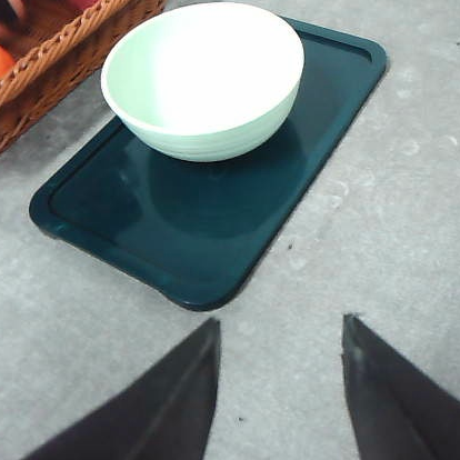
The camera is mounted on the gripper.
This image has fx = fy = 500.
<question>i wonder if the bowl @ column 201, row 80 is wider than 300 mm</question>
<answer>no</answer>
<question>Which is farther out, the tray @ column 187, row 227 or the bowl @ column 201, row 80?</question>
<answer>bowl</answer>
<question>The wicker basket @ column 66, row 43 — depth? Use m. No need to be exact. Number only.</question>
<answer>0.36</answer>
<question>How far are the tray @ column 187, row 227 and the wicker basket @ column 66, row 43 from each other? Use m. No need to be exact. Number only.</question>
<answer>0.16</answer>
